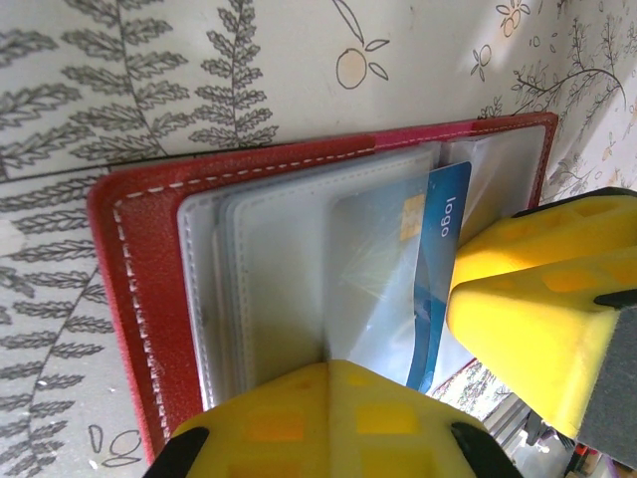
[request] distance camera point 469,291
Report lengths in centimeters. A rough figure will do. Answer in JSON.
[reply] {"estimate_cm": 11}
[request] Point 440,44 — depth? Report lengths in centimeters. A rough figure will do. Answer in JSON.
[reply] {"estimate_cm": 10}
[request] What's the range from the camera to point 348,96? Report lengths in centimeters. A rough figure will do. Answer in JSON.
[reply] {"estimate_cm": 8}
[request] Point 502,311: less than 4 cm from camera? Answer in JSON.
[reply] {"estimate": false}
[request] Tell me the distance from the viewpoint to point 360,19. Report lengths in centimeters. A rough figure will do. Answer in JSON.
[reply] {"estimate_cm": 8}
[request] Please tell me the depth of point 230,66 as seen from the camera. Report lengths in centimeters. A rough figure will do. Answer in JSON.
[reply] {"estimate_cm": 6}
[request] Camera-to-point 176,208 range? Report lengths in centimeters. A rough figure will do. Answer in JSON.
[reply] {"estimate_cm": 6}
